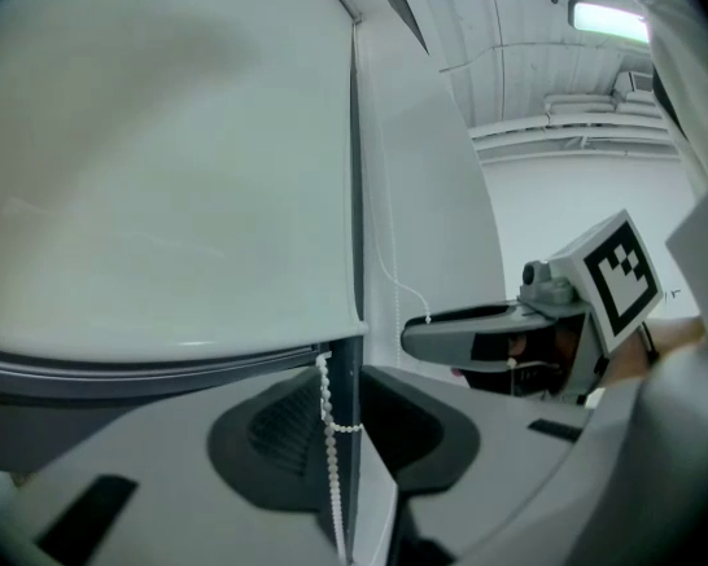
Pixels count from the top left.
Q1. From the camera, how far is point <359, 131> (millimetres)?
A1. Roughly 402 mm from the viewpoint.

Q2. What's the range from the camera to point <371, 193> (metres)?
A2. Roughly 0.373 m from the viewpoint.

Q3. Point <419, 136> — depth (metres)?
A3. Roughly 0.327 m.

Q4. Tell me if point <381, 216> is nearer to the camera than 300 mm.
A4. no

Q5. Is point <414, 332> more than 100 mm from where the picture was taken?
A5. yes

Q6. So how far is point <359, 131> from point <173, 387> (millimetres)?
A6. Straight line: 569 mm.

